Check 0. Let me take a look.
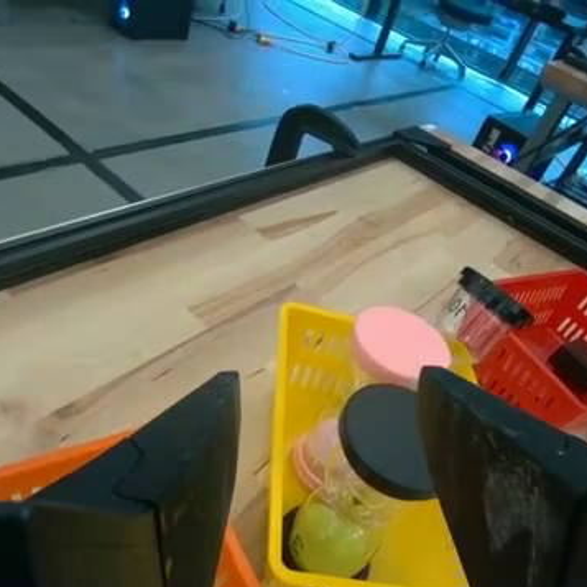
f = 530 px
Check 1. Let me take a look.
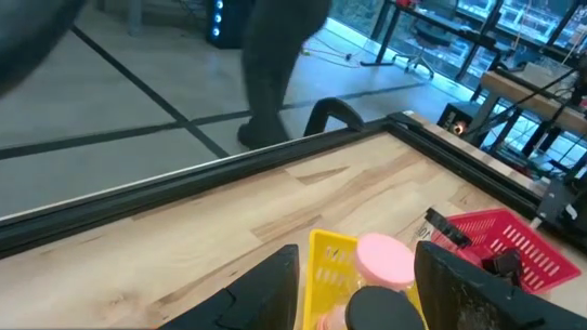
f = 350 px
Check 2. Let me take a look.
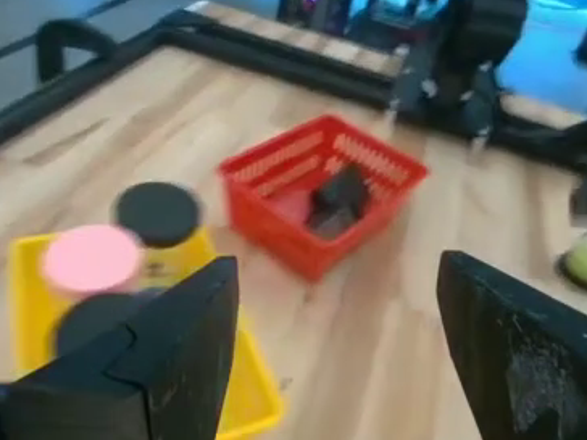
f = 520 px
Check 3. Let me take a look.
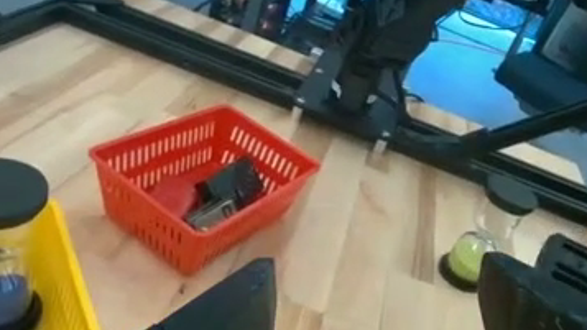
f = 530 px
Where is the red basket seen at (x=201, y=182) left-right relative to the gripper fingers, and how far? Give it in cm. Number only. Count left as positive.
+12.0
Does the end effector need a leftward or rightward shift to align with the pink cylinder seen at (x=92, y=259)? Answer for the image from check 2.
left
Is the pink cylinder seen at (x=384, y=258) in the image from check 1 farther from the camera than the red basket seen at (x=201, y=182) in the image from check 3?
no
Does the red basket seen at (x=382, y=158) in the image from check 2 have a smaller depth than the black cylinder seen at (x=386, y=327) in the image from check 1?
no
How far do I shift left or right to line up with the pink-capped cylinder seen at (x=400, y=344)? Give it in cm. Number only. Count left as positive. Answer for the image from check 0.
-3.8
